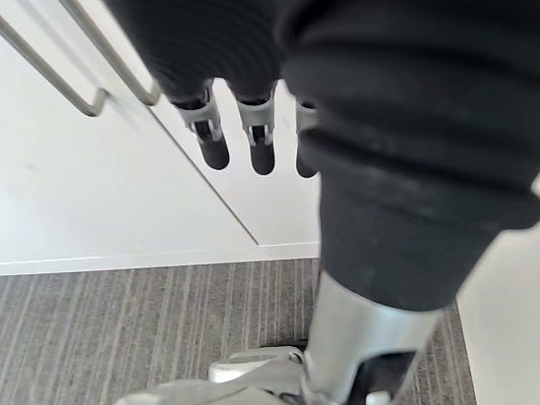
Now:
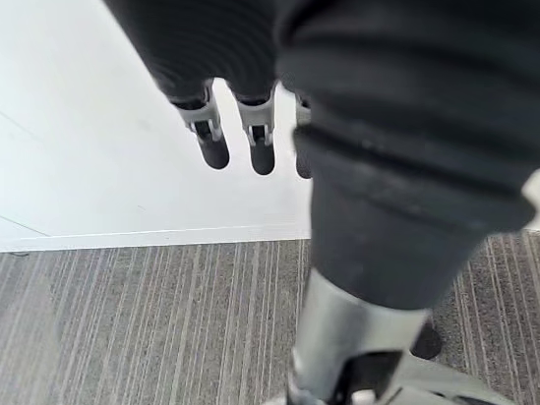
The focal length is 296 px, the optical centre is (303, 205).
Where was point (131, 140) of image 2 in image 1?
[30, 177]
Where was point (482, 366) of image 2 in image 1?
hidden
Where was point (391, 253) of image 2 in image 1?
on the gripper
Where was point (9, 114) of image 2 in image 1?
out of view
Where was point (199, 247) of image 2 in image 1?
[132, 272]
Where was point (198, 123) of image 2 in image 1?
on the gripper
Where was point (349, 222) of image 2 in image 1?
on the gripper
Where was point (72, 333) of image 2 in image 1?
[1, 363]
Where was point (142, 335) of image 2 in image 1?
[69, 364]
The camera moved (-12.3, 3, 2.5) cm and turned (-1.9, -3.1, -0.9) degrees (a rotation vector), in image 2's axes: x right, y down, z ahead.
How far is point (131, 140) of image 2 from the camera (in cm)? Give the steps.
In image 1: (30, 177)
Lens distortion: small
With the camera's turn undone = (30, 177) rotated by (1.9, 3.1, 0.9) degrees = (58, 165)
Parallax in x = 58 - 131 = -73 px
Pixels from centre = 58 - 303 = -245 px
Depth = (focal length * move right - pixels from centre * move ahead) / parallax = (296 * (-12.3) - (-245) * 2.5) / (-73) = (-3640.8 - (-612.5)) / (-73) = -3028.3 / (-73) = 41.5 cm
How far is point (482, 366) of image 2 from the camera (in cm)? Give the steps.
In image 1: hidden, so can't triangulate
Estimated depth ≈ 55.3 cm
